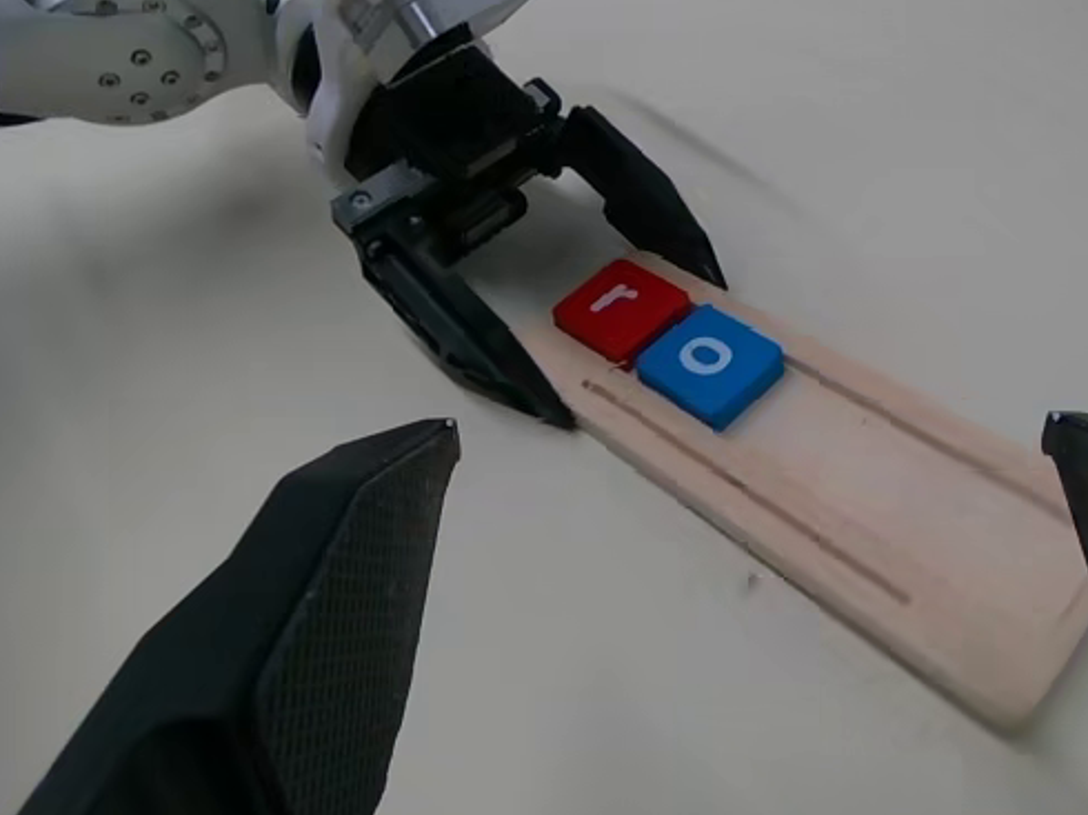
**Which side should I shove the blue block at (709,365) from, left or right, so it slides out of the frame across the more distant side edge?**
right

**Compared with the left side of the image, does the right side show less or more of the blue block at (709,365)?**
more

